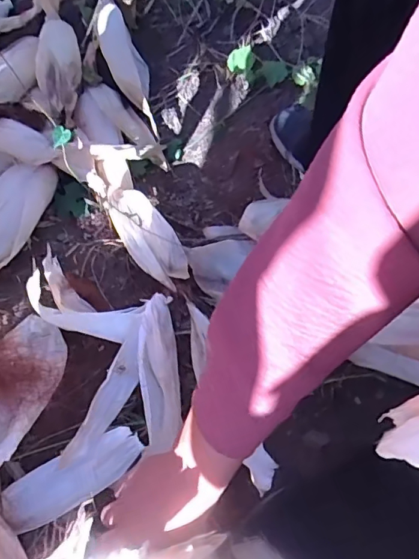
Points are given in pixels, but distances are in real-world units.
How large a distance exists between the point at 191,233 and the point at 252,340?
0.430 meters

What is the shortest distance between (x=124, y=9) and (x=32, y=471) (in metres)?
0.722

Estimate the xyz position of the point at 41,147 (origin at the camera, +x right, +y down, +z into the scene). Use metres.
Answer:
(-0.253, -0.198, 0.697)

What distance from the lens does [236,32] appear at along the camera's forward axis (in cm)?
81.0

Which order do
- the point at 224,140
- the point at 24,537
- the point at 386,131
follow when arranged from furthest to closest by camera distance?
the point at 224,140 → the point at 24,537 → the point at 386,131

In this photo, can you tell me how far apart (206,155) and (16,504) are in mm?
569

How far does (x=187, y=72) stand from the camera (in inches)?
31.00

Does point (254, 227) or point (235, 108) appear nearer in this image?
point (254, 227)

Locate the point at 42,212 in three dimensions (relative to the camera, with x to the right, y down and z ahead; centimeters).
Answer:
(-26.1, -10.4, 72.4)

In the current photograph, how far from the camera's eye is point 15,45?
77.6 cm

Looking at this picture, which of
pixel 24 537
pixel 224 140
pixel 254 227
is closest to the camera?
pixel 24 537

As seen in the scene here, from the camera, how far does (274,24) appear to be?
0.826m

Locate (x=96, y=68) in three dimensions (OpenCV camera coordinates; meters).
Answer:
(-0.192, -0.359, 0.796)

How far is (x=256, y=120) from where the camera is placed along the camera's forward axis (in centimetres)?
77.3

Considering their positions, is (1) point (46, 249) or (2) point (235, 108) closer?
(1) point (46, 249)

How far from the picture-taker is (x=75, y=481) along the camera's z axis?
1.641 ft

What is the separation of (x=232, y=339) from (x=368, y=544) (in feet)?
0.997

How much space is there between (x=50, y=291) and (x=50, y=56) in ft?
1.199

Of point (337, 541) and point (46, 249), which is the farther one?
point (46, 249)

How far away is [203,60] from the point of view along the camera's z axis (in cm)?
78.7

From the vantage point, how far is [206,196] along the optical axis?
0.753m

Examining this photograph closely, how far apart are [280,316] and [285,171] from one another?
491 millimetres

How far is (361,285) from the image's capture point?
0.982 feet
